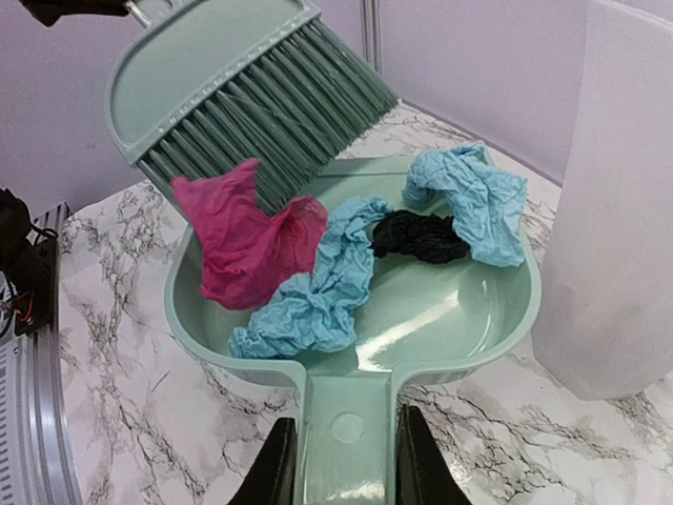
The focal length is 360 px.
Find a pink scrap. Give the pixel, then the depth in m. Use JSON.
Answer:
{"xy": [246, 237], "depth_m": 0.126}

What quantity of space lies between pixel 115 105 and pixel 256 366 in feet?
0.45

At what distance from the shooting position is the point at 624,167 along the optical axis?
0.14 metres

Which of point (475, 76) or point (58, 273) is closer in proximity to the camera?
point (58, 273)

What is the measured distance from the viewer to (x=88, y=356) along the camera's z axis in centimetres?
33.5

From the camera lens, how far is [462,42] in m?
0.54

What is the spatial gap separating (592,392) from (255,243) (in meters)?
0.31

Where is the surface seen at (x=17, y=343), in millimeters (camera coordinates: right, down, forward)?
(-415, 125, 349)

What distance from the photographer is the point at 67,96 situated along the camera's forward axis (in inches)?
19.11

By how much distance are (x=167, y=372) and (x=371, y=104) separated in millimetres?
302

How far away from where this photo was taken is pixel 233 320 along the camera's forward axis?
0.456 ft

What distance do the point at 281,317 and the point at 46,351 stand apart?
410 millimetres

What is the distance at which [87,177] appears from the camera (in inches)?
23.20

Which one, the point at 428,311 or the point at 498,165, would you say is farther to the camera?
the point at 498,165

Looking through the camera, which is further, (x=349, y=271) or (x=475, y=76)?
(x=475, y=76)

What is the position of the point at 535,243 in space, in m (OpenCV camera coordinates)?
(0.253, -0.008, 0.394)

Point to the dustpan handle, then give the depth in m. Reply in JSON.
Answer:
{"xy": [347, 421], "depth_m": 0.093}

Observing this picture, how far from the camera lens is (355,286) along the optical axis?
0.413 feet

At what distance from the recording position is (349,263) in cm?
13.3
